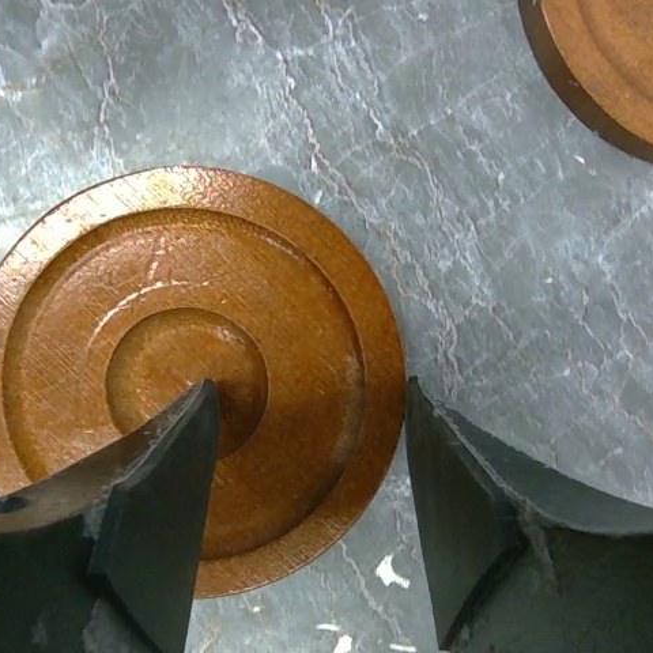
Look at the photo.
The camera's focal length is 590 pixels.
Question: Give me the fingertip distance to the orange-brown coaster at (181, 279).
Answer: 44 millimeters.

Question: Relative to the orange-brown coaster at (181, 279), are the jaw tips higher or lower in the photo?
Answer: Lower.

